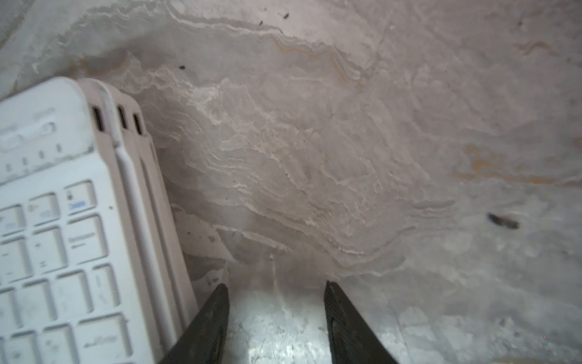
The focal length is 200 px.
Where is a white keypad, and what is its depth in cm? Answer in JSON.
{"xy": [83, 233], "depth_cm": 8.0}
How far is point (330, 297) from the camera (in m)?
0.087
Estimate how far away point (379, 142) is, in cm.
9.6
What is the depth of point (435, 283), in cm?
9.2
